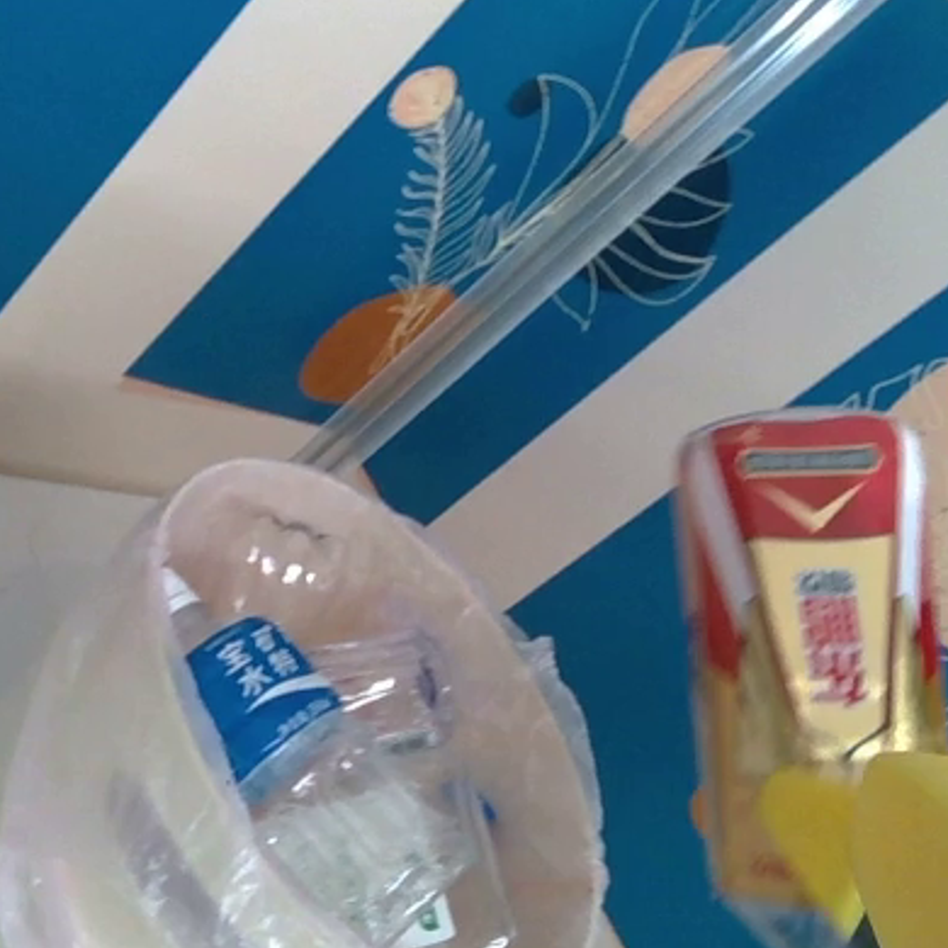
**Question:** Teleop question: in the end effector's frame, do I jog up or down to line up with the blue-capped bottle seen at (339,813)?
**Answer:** down

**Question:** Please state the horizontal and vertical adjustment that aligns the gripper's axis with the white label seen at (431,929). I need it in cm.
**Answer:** 2.5 right, then 25.1 down

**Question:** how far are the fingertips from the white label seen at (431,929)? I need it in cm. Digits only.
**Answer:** 30.9

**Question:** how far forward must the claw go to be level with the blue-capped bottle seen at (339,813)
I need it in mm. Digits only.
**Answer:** 190

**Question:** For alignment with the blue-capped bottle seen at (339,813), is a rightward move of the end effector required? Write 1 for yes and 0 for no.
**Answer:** 0

